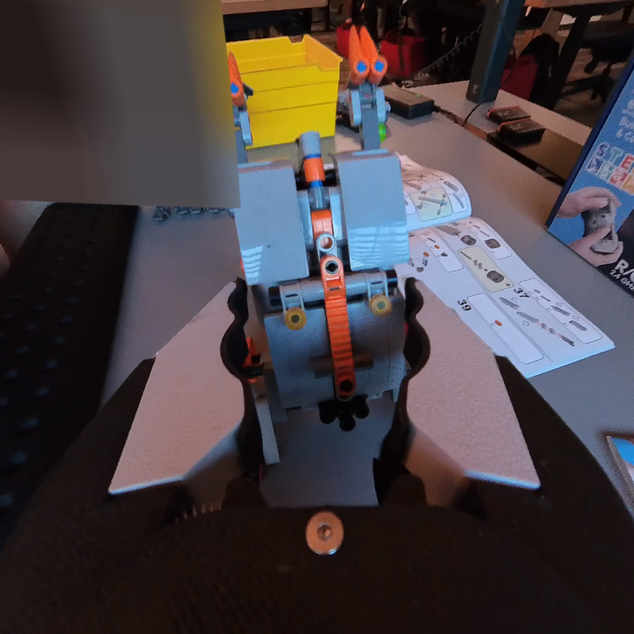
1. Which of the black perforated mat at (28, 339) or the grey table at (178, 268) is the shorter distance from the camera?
The black perforated mat.
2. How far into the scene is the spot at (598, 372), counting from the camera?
0.218 m.
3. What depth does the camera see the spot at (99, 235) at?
0.332 m.
